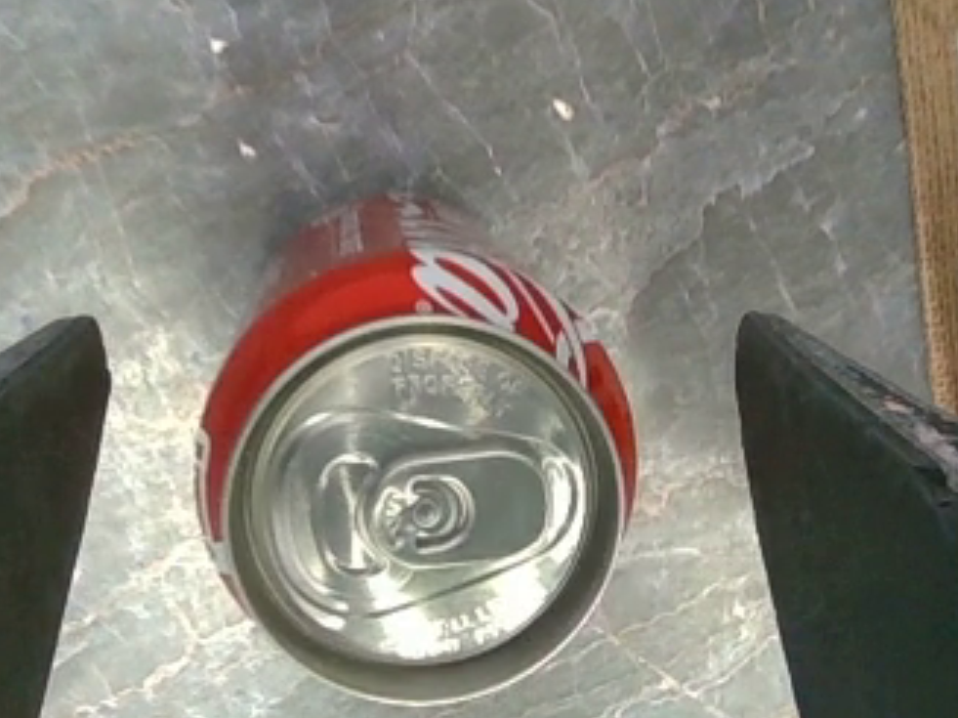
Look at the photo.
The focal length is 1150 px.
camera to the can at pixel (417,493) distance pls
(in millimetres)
153 mm

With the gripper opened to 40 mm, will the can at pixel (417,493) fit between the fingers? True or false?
False

